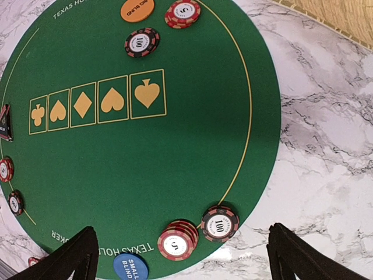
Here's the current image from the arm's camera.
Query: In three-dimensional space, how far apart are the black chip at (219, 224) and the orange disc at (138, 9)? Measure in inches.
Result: 11.4 inches.
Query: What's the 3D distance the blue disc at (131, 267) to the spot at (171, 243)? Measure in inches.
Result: 2.8 inches.
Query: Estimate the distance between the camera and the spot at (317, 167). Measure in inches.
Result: 7.8 inches.
